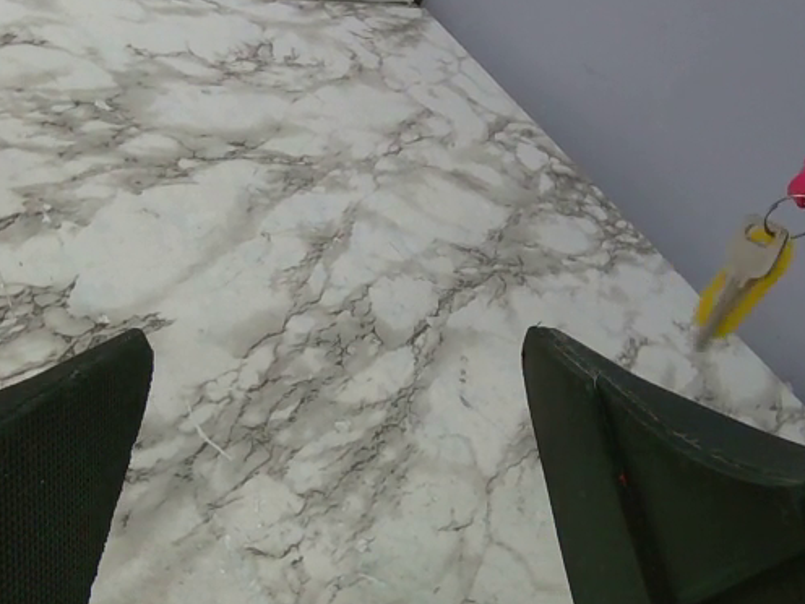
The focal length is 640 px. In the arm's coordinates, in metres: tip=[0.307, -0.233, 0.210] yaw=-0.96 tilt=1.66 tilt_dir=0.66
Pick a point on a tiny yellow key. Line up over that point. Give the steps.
Tiny yellow key: at (760, 254)
Going straight down, the gripper lands at: (148, 599)
Error right in the picture: about 0.139 m
Error up in the picture: about 0.061 m
Picture right, in the arm's axes = (cos(yaw), sin(yaw)) = (cos(-0.96), sin(-0.96)) = (0.574, -0.819)
Picture up, in the arm's axes = (-sin(yaw), cos(yaw)) = (0.819, 0.574)
Move = error right * picture right + error up * picture up = 0.139 * (0.574, -0.819) + 0.061 * (0.819, 0.574) = (0.130, -0.079) m
Goal = tip + move = (0.307, -0.233) + (0.130, -0.079) = (0.437, -0.312) m
Length of the move = sqrt(0.130^2 + (-0.079)^2) = 0.152 m
Lined up already (within 0.02 m)? 0.152 >= 0.02, so no
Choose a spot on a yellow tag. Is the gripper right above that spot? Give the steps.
Yellow tag: at (753, 291)
Going straight down, the gripper lands at: (148, 599)
Error right in the picture: about 0.145 m
Error up in the picture: about 0.055 m
Picture right, in the arm's axes = (cos(yaw), sin(yaw)) = (cos(-0.96), sin(-0.96)) = (0.574, -0.819)
Picture up, in the arm's axes = (-sin(yaw), cos(yaw)) = (0.819, 0.574)
Move = error right * picture right + error up * picture up = 0.145 * (0.574, -0.819) + 0.055 * (0.819, 0.574) = (0.128, -0.087) m
Goal = tip + move = (0.307, -0.233) + (0.128, -0.087) = (0.435, -0.320) m
Length of the move = sqrt(0.128^2 + (-0.087)^2) = 0.155 m
Lined up (within 0.02 m)? 0.155 >= 0.02, so no
